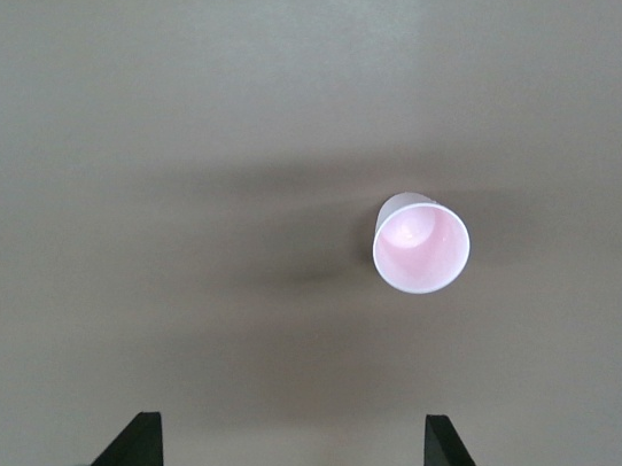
Q: What planar move lines the claw up with the pink cup seen at [420, 239], no forward motion?
A: Correction is 104 mm right and 55 mm up.
Q: Tell me whether the jaws would still fall short of the pink cup seen at [420, 239] once pushed 400 mm along their axis. True or false?
A: false
